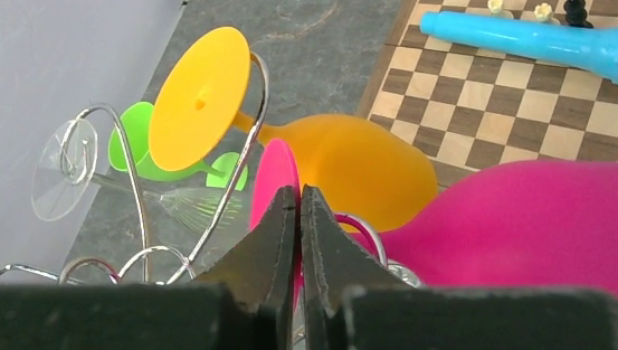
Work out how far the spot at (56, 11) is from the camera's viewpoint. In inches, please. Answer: 30.4
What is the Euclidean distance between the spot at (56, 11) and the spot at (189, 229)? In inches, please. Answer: 17.3
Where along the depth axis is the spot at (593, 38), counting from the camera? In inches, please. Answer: 16.0
